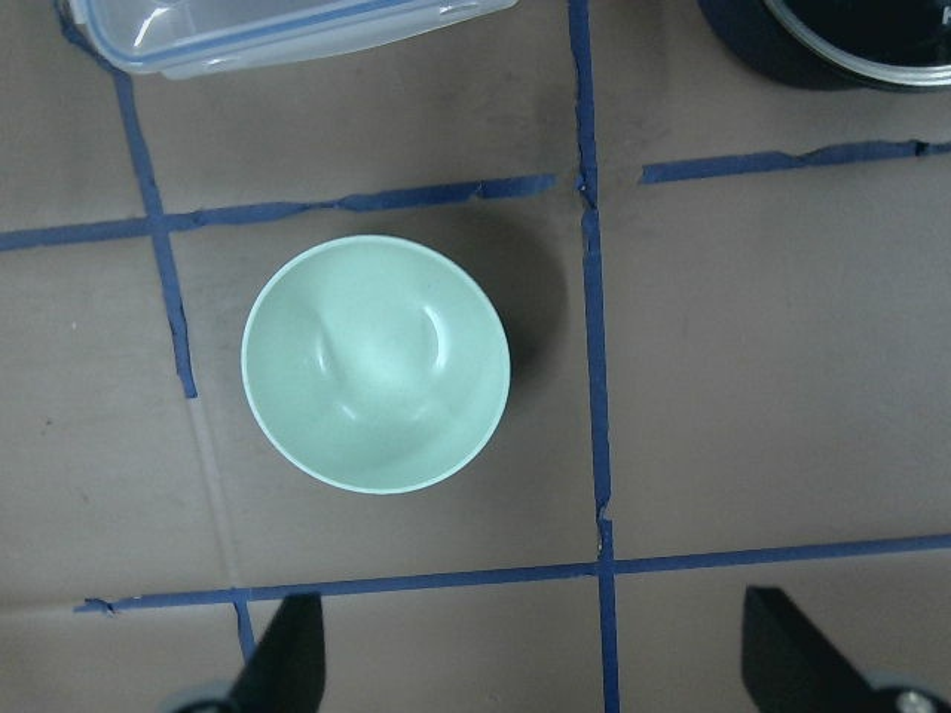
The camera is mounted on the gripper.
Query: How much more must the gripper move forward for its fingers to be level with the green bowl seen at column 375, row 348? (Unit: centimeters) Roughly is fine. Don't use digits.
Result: twenty-four centimetres
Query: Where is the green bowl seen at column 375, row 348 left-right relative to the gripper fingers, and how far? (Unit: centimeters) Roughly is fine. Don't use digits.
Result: left by seven centimetres
